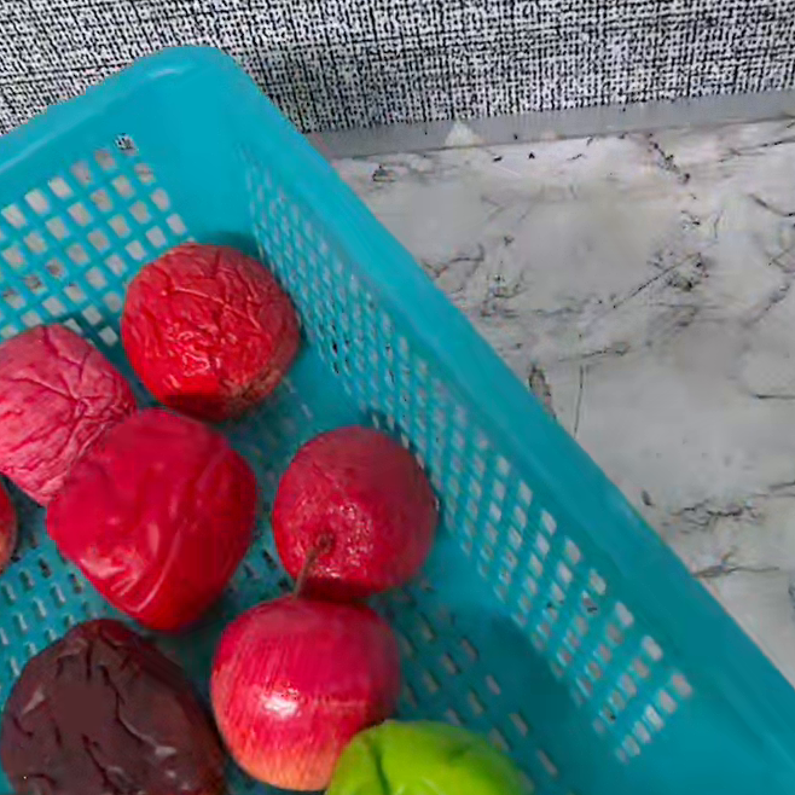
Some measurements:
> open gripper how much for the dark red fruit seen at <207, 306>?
Around 6.8 cm, I'd say.
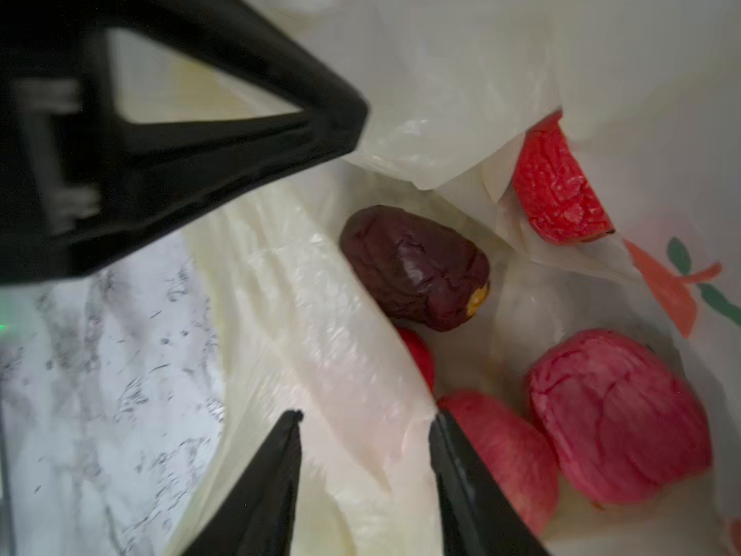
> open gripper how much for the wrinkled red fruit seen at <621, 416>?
Around 5.7 cm, I'd say.
